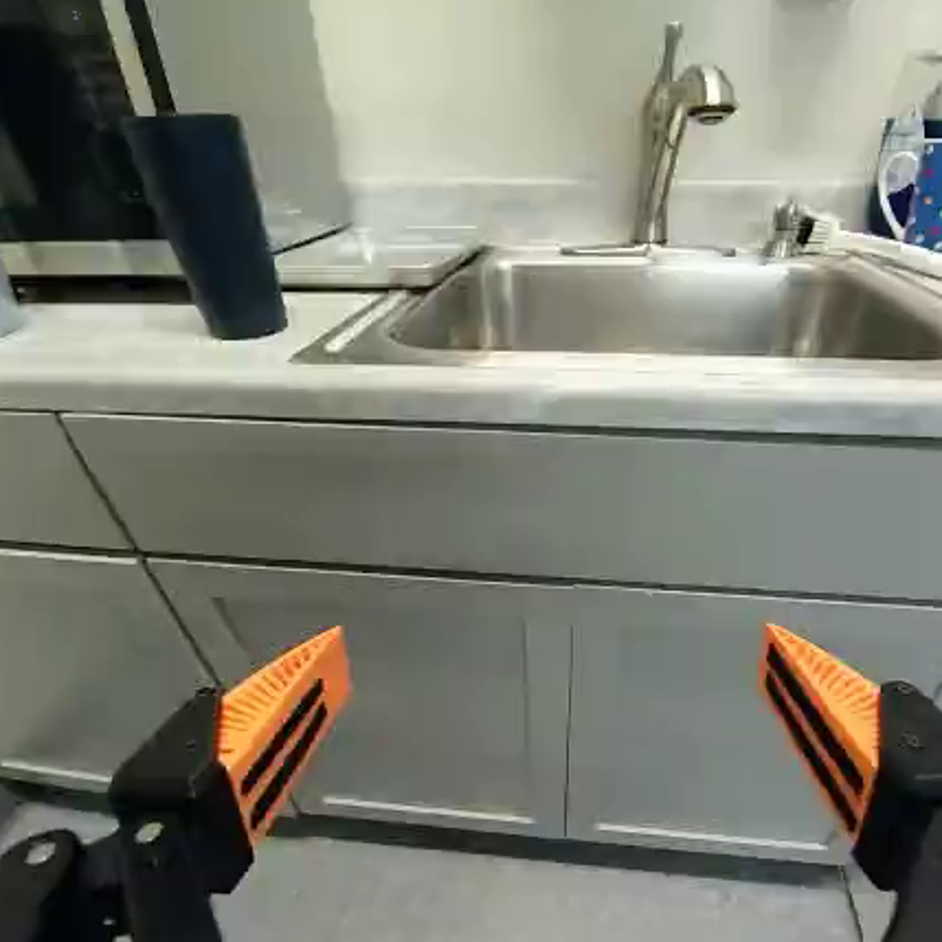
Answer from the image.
Measured across, the dark cup comes to eight centimetres.
